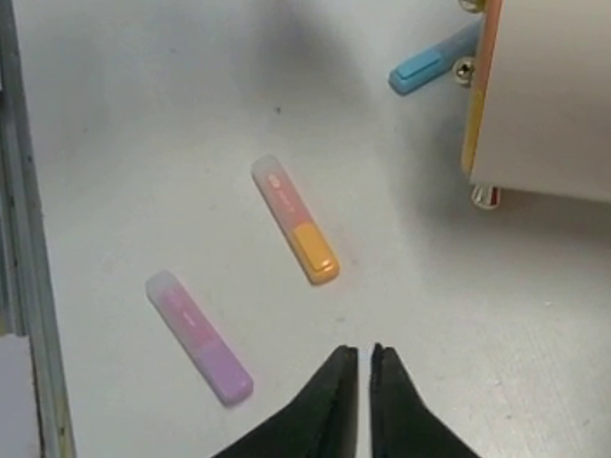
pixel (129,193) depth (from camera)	22.8 inches
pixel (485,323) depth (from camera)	18.9 inches
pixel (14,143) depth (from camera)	24.5 inches
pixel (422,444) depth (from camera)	3.4 inches
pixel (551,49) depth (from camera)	13.2 inches
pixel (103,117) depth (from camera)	24.4 inches
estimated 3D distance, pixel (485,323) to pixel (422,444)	16.2 inches
